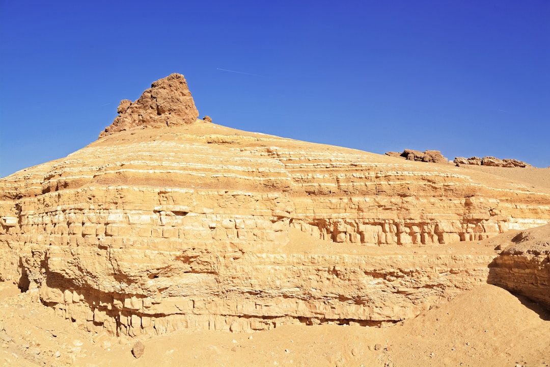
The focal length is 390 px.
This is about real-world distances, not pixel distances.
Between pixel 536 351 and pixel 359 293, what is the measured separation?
6.55 meters

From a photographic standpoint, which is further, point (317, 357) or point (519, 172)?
point (519, 172)

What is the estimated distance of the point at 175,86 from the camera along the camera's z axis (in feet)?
79.5

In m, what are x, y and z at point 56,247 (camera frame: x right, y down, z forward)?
(-9.14, 2.68, 16.16)

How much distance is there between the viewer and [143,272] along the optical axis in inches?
596

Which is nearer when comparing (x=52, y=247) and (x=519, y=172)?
(x=52, y=247)

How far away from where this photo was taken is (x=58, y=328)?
51.7 ft

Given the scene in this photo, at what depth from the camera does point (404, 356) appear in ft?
50.0

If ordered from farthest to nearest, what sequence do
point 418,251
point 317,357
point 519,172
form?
1. point 519,172
2. point 418,251
3. point 317,357

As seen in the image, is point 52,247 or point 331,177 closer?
point 52,247

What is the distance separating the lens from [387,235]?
61.2 feet

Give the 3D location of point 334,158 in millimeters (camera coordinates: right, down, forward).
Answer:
(3130, -1292, 20172)

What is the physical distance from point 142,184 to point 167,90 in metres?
9.59

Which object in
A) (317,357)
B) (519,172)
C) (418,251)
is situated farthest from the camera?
(519,172)

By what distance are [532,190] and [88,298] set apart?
2410 cm

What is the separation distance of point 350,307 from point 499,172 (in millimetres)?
28889

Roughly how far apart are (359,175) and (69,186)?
13879 mm

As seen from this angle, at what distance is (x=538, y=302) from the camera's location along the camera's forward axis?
1619 cm

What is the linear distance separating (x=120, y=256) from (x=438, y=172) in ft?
51.5

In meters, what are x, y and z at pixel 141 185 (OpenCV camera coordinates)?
(-5.69, 0.10, 16.47)

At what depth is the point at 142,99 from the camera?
81.7ft

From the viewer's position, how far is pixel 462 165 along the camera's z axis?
131ft

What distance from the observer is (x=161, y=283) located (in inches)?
610
